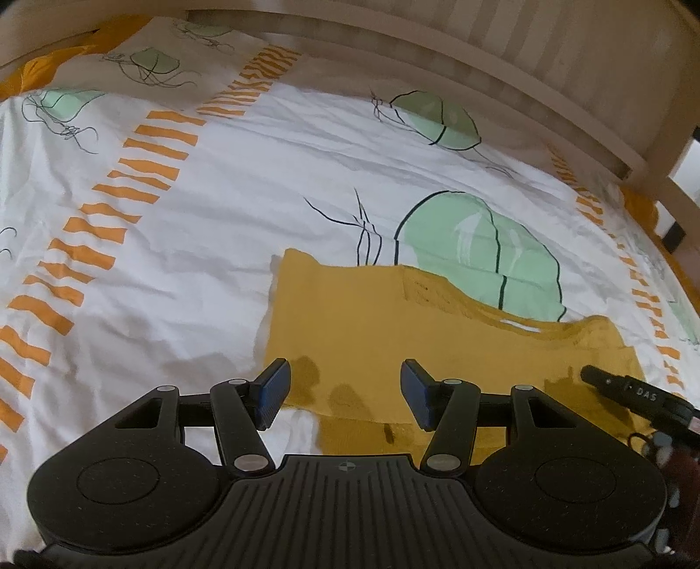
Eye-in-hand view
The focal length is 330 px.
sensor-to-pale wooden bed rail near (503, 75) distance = 74.8 cm.
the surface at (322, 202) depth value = 35.8 cm.
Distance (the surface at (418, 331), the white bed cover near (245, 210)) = 20.8 cm.
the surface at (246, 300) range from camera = 24.8 cm.
